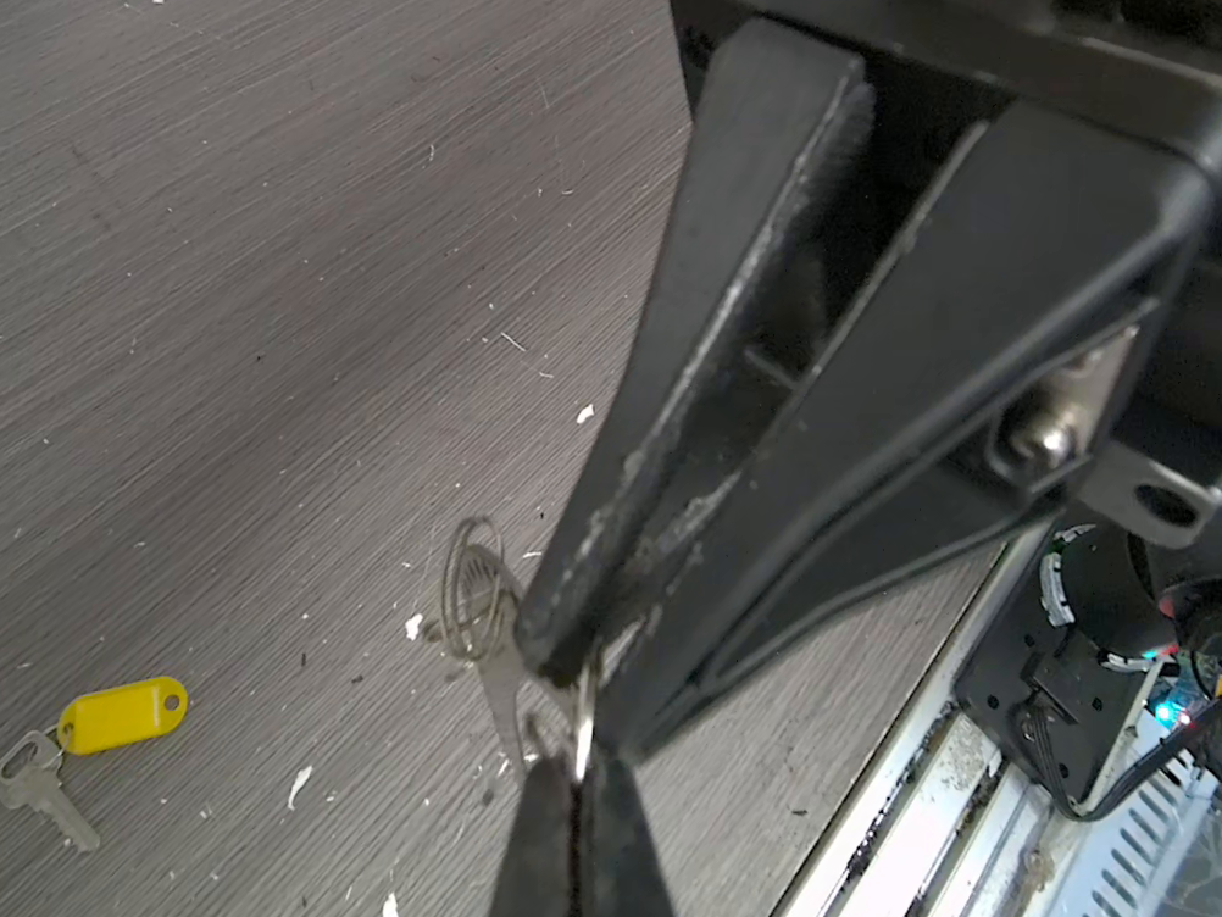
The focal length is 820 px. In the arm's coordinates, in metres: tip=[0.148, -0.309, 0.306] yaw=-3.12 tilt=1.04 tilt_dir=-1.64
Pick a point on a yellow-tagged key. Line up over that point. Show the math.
Yellow-tagged key: at (125, 716)
Going straight down, the gripper lands at: (564, 820)
Error right in the picture ~ -0.142 m
Error up in the picture ~ 0.055 m
Picture right, in the arm's axes = (cos(yaw), sin(yaw)) = (cos(-3.12), sin(-3.12)) = (-1.000, -0.022)
Picture up, in the arm's axes = (-sin(yaw), cos(yaw)) = (0.022, -1.000)
Move = error right * picture right + error up * picture up = -0.142 * (-1.000, -0.022) + 0.055 * (0.022, -1.000) = (0.143, -0.052) m
Goal = tip + move = (0.148, -0.309) + (0.143, -0.052) = (0.291, -0.361) m
Length of the move = sqrt(0.143**2 + (-0.052)**2) = 0.152 m
Lined up already (within 0.02 m)? 0.152 >= 0.02, so no
